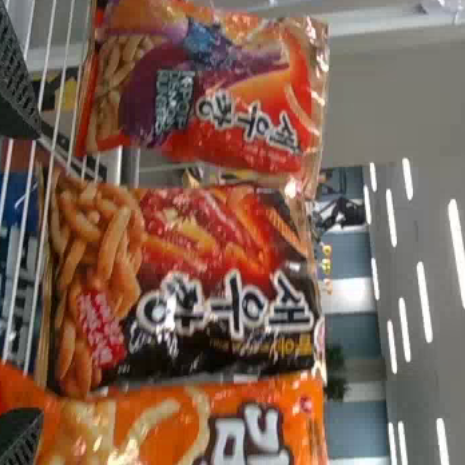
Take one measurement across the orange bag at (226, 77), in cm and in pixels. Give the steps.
Real span ≈ 20.2 cm
Endpoints: (89, 52), (325, 95)
Span in the image = sqrt((325 - 89)^2 + (95 - 52)^2) = 240 px
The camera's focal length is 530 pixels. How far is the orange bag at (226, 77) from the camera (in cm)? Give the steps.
Depth = focal length * real span / span in the image = 530 * 20.2 / 240 = 44.6 cm
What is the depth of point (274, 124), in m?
0.428
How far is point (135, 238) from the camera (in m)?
0.349
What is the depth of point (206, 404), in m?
0.312
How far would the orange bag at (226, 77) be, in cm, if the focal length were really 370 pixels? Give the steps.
Depth = focal length * real span / span in the image = 370 * 20.2 / 240 = 31.1 cm
